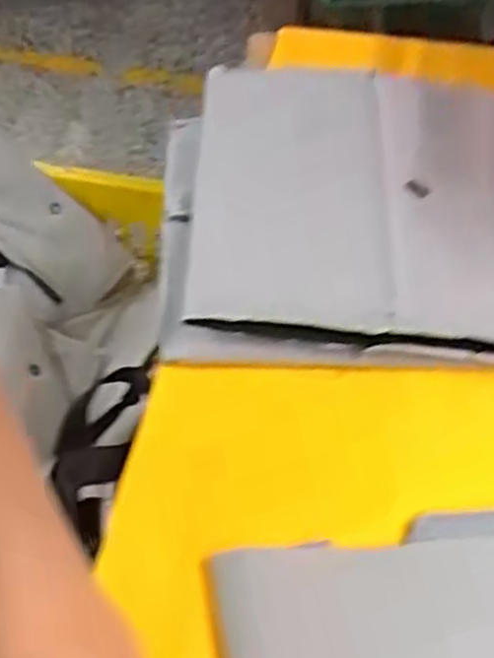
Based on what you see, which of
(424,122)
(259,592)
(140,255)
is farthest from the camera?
(140,255)

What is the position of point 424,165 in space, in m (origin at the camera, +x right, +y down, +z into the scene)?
(0.109, -0.100, 0.522)

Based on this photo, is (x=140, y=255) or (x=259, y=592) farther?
(x=140, y=255)

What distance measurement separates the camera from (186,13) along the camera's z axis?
1.928 meters

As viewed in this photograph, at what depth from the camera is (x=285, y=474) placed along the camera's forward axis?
47.9 centimetres

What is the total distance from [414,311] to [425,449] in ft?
0.297

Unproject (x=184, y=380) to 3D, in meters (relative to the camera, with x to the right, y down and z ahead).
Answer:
(-0.037, 0.031, 0.462)

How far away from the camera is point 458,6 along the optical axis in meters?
1.481

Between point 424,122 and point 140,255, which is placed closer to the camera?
point 424,122

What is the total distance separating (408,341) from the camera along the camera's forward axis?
0.454m

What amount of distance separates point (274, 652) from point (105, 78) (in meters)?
1.528

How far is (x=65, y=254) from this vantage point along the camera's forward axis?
97.9 centimetres

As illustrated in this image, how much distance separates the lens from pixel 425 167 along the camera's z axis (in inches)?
20.54

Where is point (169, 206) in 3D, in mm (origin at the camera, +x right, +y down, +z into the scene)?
(-52, -78, 516)

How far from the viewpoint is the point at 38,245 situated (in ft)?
3.191

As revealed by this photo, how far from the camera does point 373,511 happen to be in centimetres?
49.2

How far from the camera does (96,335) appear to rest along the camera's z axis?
94.5 cm

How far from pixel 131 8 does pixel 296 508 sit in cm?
153.2

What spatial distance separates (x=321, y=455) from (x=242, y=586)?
0.129 m

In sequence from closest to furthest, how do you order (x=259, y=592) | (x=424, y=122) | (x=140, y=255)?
(x=259, y=592) → (x=424, y=122) → (x=140, y=255)

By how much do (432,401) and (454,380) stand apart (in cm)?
1.7

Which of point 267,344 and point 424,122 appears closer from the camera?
point 267,344

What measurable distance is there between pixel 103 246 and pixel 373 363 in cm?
58.6
